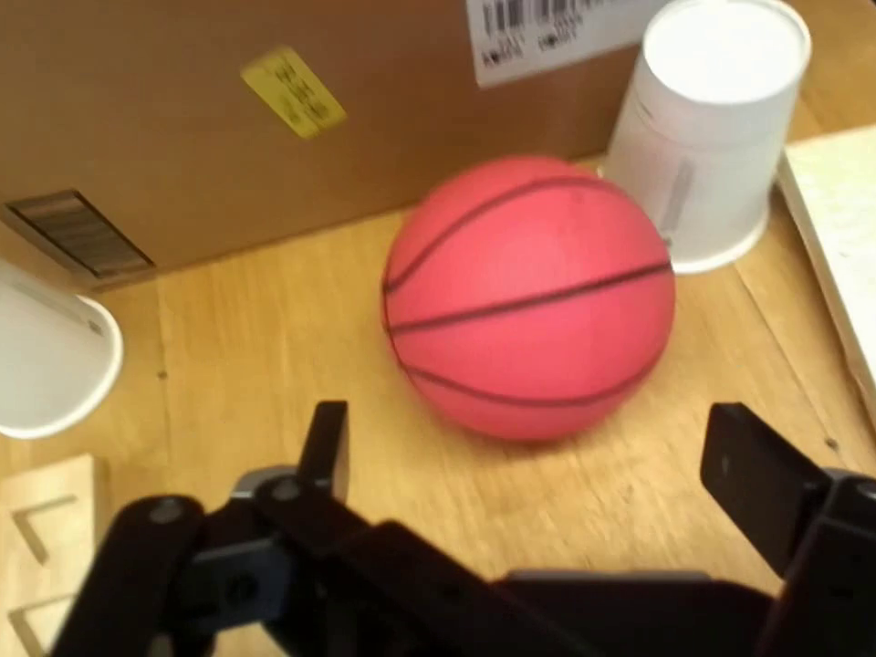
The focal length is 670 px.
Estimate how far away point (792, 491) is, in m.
0.127
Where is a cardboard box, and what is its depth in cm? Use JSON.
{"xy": [182, 164], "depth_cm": 32.1}
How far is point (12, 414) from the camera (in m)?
0.351
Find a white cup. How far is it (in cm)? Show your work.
Position in the image: (697, 155)
Endpoints: (621, 108), (781, 151)
Span in pixels = √((781 - 621)² + (151 - 108)²) = 166 px
Physical span ≈ 7.0 cm
Depth = focal length × physical span / span in pixels = 670 × 7.0 / 166 = 28.3 cm
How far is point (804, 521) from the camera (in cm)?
12.4
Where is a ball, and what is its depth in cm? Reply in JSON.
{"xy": [528, 301], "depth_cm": 23.1}
